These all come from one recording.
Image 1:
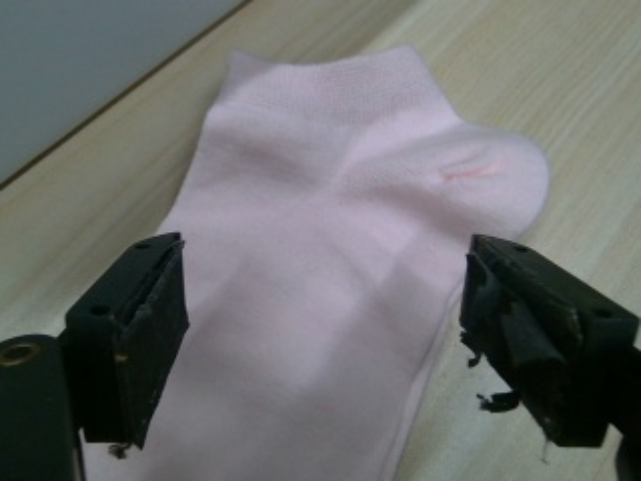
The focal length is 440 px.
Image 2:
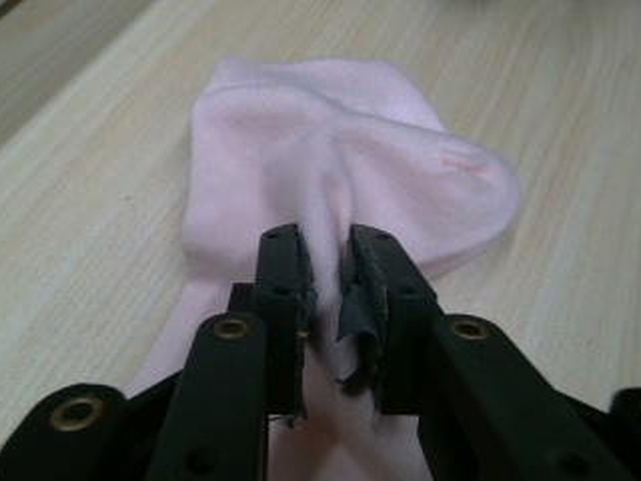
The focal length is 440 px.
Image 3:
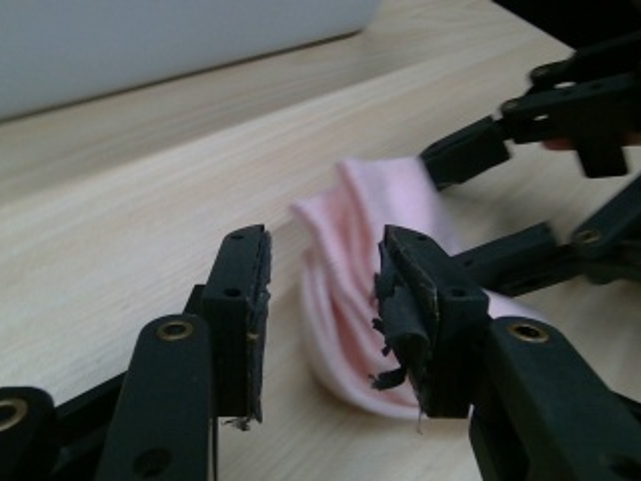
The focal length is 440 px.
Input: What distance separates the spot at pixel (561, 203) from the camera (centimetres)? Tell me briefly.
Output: The depth is 25.9 centimeters.
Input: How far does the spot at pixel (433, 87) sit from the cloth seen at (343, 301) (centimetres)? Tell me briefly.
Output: Around 22.1 centimeters, point to point.
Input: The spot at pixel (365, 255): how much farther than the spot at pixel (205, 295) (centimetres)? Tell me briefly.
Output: The spot at pixel (365, 255) sits 7.7 centimeters further back.
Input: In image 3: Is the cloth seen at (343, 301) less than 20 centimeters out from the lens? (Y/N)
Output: Y
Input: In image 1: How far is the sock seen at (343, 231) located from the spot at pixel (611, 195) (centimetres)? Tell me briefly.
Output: Around 9.2 centimeters, point to point.
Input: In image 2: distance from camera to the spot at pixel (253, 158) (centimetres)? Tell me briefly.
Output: Maybe 11.8 centimeters.
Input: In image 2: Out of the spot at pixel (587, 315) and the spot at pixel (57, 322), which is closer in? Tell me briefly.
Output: The spot at pixel (57, 322), by the look of it.
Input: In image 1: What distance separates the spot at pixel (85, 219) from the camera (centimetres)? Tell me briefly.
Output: It's about 12.4 centimeters away.
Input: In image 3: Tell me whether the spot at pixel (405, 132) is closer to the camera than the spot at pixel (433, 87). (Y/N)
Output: Y
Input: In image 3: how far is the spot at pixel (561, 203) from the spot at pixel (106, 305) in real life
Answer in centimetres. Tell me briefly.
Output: It comes to 24.4 centimeters.
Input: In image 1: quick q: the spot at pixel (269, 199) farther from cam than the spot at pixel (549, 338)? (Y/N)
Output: Y
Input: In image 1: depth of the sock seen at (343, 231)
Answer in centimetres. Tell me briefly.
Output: It's about 13.4 centimeters away.
